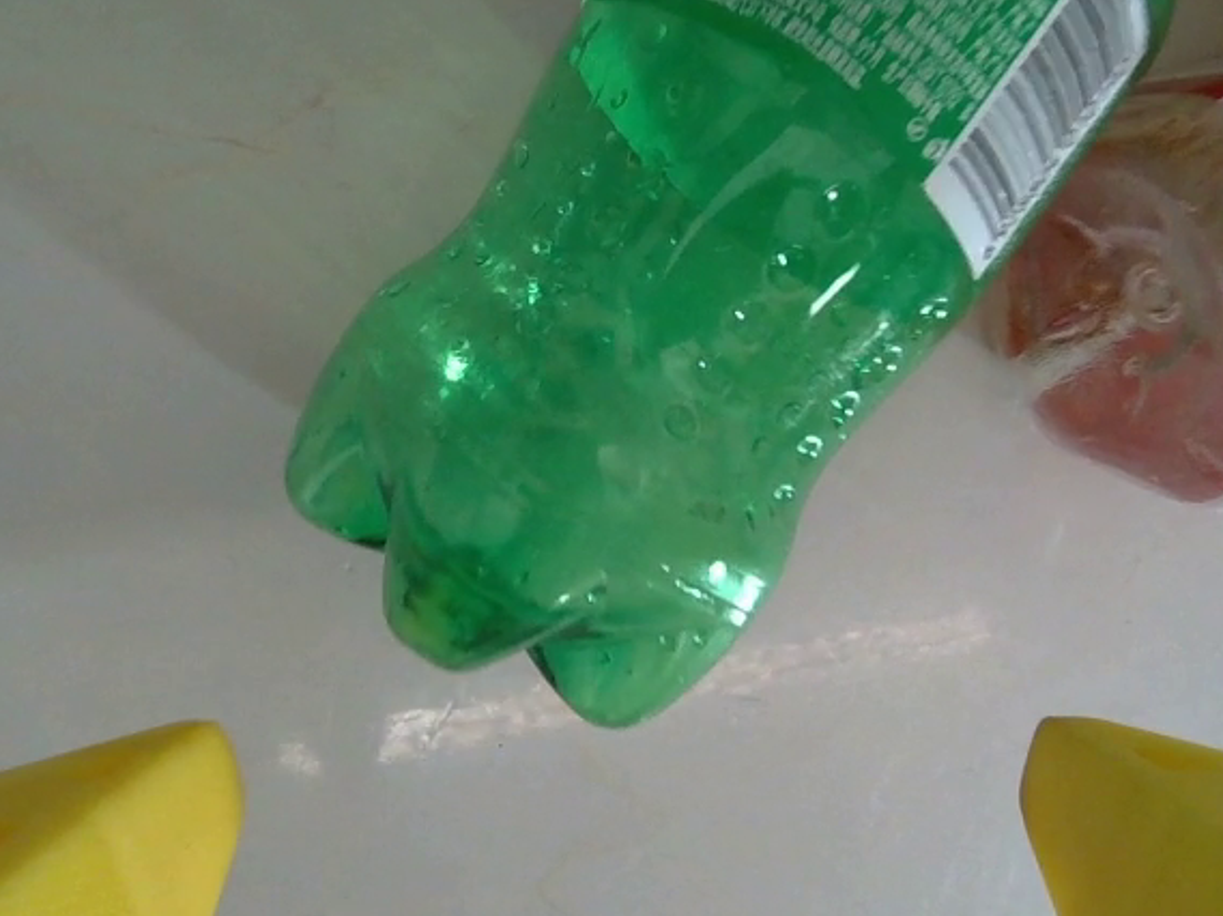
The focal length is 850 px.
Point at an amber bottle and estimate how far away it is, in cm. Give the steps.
Location: (1163, 345)
Endpoints: (1143, 93), (1143, 482)
Apparent size = 482 - 93 = 389 px
Physical size ~ 5.6 cm
Depth = focal length * physical size / apparent size = 850 * 5.6 / 389 = 12.2 cm
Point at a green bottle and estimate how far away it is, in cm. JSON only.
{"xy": [635, 366], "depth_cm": 8.7}
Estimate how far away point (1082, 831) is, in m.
0.083
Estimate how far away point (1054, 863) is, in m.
0.089
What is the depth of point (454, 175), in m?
0.132
